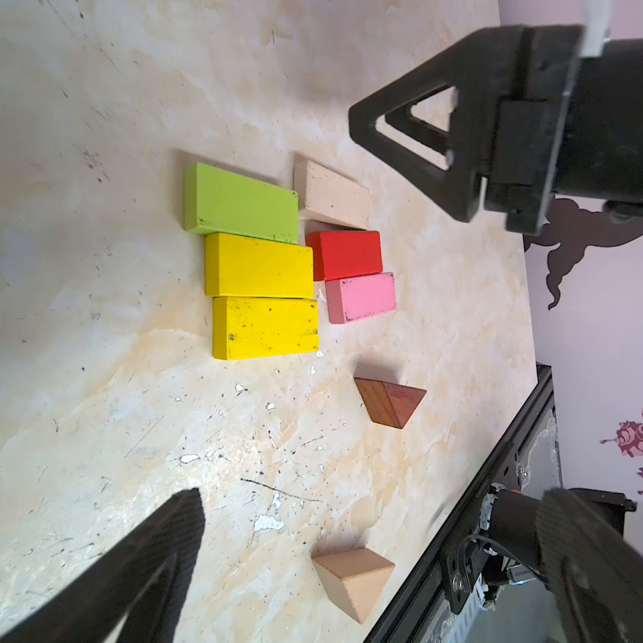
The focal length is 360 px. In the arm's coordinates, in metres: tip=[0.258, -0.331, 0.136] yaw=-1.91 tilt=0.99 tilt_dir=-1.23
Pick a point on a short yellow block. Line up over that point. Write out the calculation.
Short yellow block: at (250, 266)
Where the gripper would land: (176, 436)
Error right in the image ≈ 0.027 m
Error up in the image ≈ 0.080 m
Image right, in the arm's axes = (cos(yaw), sin(yaw)) = (cos(-1.91), sin(-1.91)) = (-0.333, -0.943)
Image up, in the arm's axes = (-sin(yaw), cos(yaw)) = (0.943, -0.333)
Move = error right × image right + error up × image up = 0.027 × (-0.333, -0.943) + 0.080 × (0.943, -0.333) = (0.066, -0.052) m
Goal = tip + move = (0.258, -0.331) + (0.066, -0.052) = (0.324, -0.383) m
Distance to move = √(0.066² + (-0.052)²) = 0.084 m
Lined up before moving (within 0.02 m)? 0.084 ≥ 0.02, so no
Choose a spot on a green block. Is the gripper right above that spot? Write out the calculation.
Green block: at (232, 204)
Where the gripper would land: (176, 436)
Error right in the image ≈ 0.015 m
Error up in the image ≈ 0.107 m
Image right, in the arm's axes = (cos(yaw), sin(yaw)) = (cos(-1.91), sin(-1.91)) = (-0.333, -0.943)
Image up, in the arm's axes = (-sin(yaw), cos(yaw)) = (0.943, -0.333)
Move = error right × image right + error up × image up = 0.015 × (-0.333, -0.943) + 0.107 × (0.943, -0.333) = (0.096, -0.050) m
Goal = tip + move = (0.258, -0.331) + (0.096, -0.050) = (0.354, -0.381) m
Distance to move = √(0.096² + (-0.050)²) = 0.108 m
Lined up (within 0.02 m)? 0.108 ≥ 0.02, so no
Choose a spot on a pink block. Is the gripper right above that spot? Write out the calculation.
Pink block: at (360, 298)
Where the gripper would land: (176, 436)
Error right in the image ≈ 0.114 m
Error up in the image ≈ 0.071 m
Image right, in the arm's axes = (cos(yaw), sin(yaw)) = (cos(-1.91), sin(-1.91)) = (-0.333, -0.943)
Image up, in the arm's axes = (-sin(yaw), cos(yaw)) = (0.943, -0.333)
Move = error right × image right + error up × image up = 0.114 × (-0.333, -0.943) + 0.071 × (0.943, -0.333) = (0.029, -0.131) m
Goal = tip + move = (0.258, -0.331) + (0.029, -0.131) = (0.287, -0.462) m
Distance to move = √(0.029² + (-0.131)²) = 0.134 m
Lined up (within 0.02 m)? 0.134 ≥ 0.02, so no
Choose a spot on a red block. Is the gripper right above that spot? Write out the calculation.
Red block: at (346, 253)
Where the gripper would land: (176, 436)
Error right in the image ≈ 0.099 m
Error up in the image ≈ 0.099 m
Image right, in the arm's axes = (cos(yaw), sin(yaw)) = (cos(-1.91), sin(-1.91)) = (-0.333, -0.943)
Image up, in the arm's axes = (-sin(yaw), cos(yaw)) = (0.943, -0.333)
Move = error right × image right + error up × image up = 0.099 × (-0.333, -0.943) + 0.099 × (0.943, -0.333) = (0.060, -0.126) m
Goal = tip + move = (0.258, -0.331) + (0.060, -0.126) = (0.318, -0.457) m
Distance to move = √(0.060² + (-0.126)²) = 0.140 m
Lined up (within 0.02 m)? 0.140 ≥ 0.02, so no
